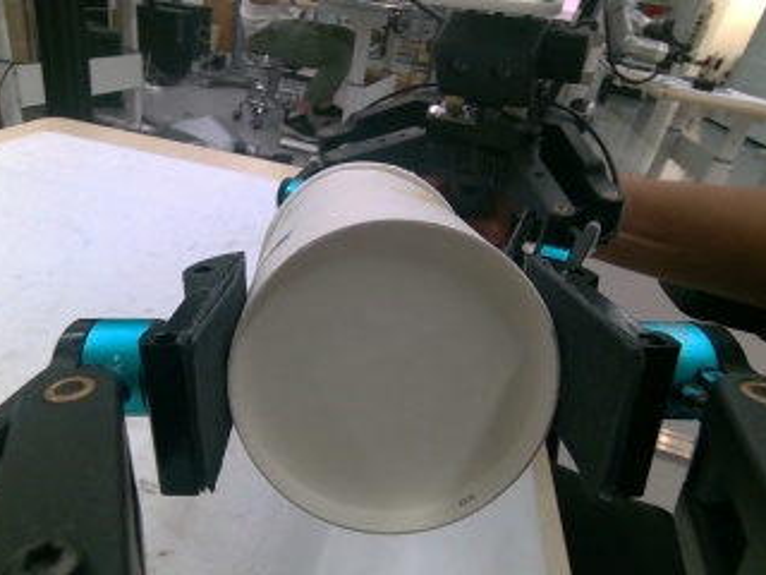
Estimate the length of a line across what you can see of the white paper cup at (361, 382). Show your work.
Actual size ≈ 5.2 cm
Endpoints: (269, 481), (490, 245)
Apparent size = sqrt((490 - 269)^2 + (481 - 245)^2) = 323 px
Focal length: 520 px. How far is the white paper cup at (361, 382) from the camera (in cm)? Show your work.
Distance = focal length * actual size / apparent size = 520 * 5.2 / 323 = 8.4 cm
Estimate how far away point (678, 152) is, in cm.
279.3
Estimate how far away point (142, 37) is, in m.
3.593
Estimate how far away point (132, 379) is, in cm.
8.0
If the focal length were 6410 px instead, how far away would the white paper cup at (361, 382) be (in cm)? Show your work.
Distance = focal length * actual size / apparent size = 6410 * 5.2 / 323 = 103.2 cm
